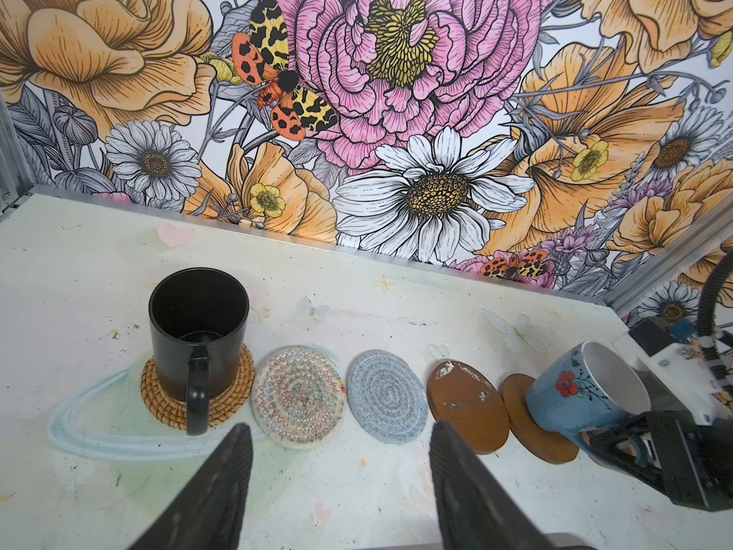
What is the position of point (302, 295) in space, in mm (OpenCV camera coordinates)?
(-96, 27, 447)

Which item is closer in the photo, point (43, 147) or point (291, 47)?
point (291, 47)

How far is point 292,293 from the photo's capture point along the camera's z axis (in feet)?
1.457

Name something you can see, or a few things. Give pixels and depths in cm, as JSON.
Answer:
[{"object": "tilted light-blue flowered mug", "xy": [580, 396], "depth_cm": 36.1}, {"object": "round brown coaster", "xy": [521, 412], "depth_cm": 43.5}]

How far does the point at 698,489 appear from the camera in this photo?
268 millimetres

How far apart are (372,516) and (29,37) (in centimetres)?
61.7

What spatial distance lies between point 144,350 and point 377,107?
1.336ft

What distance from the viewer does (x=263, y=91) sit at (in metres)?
0.398

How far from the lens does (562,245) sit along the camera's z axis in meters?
0.673

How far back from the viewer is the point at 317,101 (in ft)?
1.365

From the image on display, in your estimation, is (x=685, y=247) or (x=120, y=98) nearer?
(x=120, y=98)

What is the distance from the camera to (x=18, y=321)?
0.286 meters

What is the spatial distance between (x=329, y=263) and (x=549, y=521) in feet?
1.332

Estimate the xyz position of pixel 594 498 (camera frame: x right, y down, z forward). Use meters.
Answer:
(0.270, 0.249, 0.401)

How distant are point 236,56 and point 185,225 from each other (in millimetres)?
235

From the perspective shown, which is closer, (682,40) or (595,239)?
(682,40)

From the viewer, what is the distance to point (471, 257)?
0.658 m

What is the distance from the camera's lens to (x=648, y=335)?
335 millimetres
